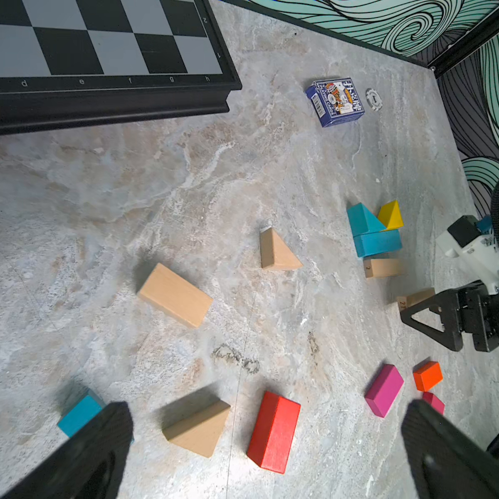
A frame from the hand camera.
Q1. how far are the fingertips from the pink cube at (387, 385), in centimeters? Round it. Answer in a sentence.
A1. The gap between the jaw tips and the pink cube at (387, 385) is about 33 cm.

Q2. In this wrist-cam shot, is the red block at (276, 421) on the left or the right side of the fingers? Answer in a sentence.
A2. The red block at (276, 421) lies to the gripper's right.

Q3. From what the wrist cam shows, up or down to be dead-on the red block at (276, 421)? Answer in a sentence.
A3. In the camera picture, the vertical way to aim at the red block at (276, 421) is down.

Q4. Robot, how far forward along the tool axis is the red block at (276, 421) from your fingertips, in centimeters? Round it. Answer in a sentence.
A4. Moving straight along its axis, the tool tip reaches the level of the red block at (276, 421) after 11 cm.

